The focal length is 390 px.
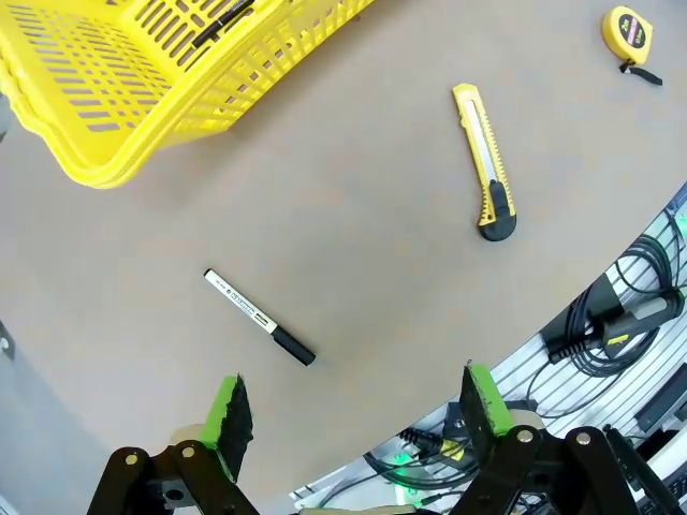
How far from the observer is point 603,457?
2.97 inches

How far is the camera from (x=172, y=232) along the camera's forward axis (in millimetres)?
363

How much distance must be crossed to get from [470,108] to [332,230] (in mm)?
168

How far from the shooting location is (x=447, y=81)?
31.6 cm

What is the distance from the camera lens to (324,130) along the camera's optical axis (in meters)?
0.333

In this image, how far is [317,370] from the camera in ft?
1.274

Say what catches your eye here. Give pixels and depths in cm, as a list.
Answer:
- thin dark pen (221,18): 29.6 cm

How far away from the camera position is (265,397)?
40.0 cm

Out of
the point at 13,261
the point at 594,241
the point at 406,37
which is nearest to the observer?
the point at 406,37

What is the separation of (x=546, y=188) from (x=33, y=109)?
0.409m

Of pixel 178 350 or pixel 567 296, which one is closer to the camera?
pixel 567 296

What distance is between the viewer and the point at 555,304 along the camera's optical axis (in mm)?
360

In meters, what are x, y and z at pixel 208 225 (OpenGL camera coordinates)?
(-0.128, 0.033, -0.359)

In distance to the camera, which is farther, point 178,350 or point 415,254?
point 178,350

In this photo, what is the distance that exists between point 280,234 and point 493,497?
0.310 m

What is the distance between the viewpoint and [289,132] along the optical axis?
1.099ft

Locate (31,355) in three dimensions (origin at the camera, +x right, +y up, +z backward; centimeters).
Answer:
(-44.4, -13.7, -41.7)

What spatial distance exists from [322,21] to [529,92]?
0.669 feet
